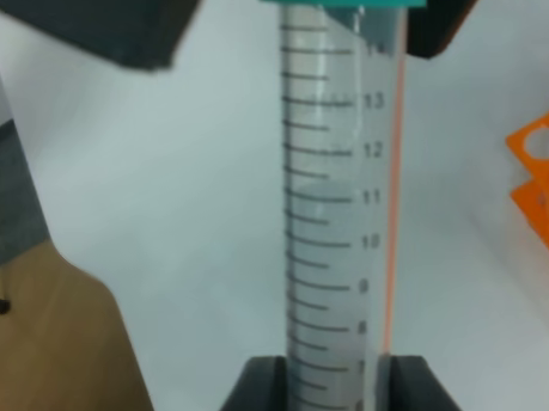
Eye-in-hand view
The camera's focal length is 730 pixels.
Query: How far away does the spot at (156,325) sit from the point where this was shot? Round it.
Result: 0.41 metres
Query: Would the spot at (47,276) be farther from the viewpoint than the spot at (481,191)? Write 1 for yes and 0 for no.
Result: 1
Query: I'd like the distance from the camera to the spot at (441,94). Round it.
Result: 0.42 metres
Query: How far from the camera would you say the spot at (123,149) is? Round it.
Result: 0.47 metres
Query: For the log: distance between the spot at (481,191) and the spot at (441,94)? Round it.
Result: 0.07 metres
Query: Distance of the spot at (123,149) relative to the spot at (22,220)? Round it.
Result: 1.17 metres
